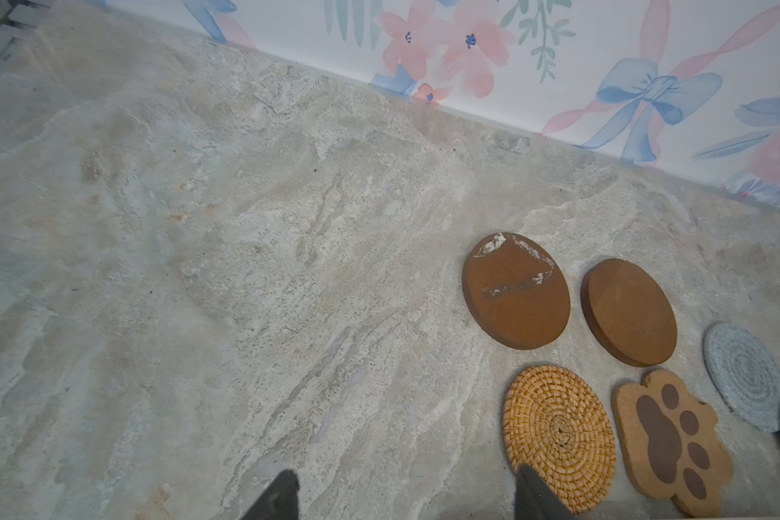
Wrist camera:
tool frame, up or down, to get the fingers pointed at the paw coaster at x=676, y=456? In the gripper frame, the vertical direction toward the paw coaster at x=676, y=456 is down.
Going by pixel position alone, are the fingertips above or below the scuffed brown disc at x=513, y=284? In the frame, the fingertips are below the scuffed brown disc at x=513, y=284.
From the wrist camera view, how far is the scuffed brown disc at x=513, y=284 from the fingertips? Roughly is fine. I estimate 0.24m.
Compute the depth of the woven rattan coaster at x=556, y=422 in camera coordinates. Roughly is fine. It's about 0.27m away.
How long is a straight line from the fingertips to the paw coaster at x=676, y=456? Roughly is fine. The fingertips are 0.33m from the paw coaster at x=676, y=456.
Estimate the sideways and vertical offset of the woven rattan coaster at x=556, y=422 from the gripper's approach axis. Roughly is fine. To center the woven rattan coaster at x=556, y=422 on the tool axis, the gripper moves 0.13m to the right and 0.12m down.
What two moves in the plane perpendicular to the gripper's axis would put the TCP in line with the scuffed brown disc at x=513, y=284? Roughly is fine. To center the scuffed brown disc at x=513, y=284 on the tool axis, the gripper moves 0.11m to the right and 0.04m down.
